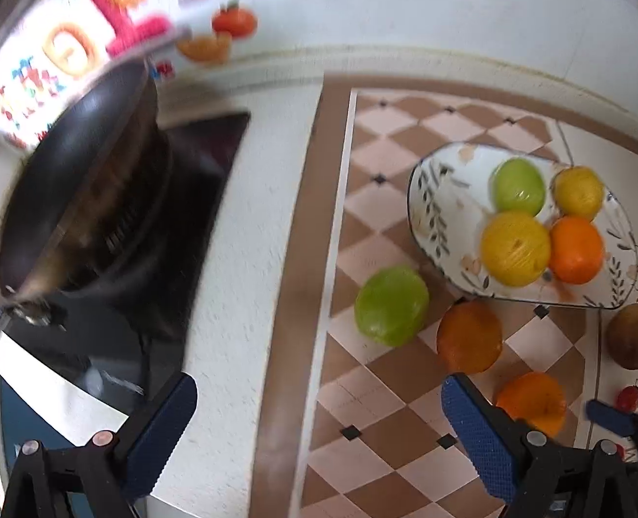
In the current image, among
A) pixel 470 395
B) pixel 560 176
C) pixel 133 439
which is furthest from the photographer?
pixel 560 176

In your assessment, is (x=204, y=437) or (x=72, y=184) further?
(x=72, y=184)

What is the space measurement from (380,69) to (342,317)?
1.064ft

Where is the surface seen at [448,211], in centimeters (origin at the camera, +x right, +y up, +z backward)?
(12.1, 4.6, -26.2)

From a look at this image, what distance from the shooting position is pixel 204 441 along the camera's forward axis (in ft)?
0.769

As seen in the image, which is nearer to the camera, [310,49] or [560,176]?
[560,176]

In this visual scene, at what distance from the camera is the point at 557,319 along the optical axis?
214 mm

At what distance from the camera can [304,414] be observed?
0.758 feet

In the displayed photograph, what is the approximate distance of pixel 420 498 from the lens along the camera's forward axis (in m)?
0.185

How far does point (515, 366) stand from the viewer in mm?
210

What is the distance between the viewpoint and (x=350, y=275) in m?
0.266

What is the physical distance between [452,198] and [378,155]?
93mm

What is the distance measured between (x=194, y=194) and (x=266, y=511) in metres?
0.350

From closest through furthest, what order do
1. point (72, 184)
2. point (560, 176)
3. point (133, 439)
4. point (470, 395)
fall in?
point (133, 439) → point (470, 395) → point (560, 176) → point (72, 184)

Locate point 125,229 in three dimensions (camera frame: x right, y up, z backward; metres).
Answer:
(-0.192, 0.033, -0.253)

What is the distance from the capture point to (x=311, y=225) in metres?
0.291

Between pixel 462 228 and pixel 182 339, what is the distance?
292 millimetres

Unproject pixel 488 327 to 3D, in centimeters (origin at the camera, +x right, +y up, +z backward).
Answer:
(12.0, -4.6, -18.4)

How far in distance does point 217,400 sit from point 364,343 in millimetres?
148

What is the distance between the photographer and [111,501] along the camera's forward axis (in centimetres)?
3.6

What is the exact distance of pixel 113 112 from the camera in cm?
28.4

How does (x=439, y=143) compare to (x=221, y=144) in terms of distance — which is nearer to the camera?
(x=439, y=143)

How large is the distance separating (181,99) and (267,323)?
0.402m
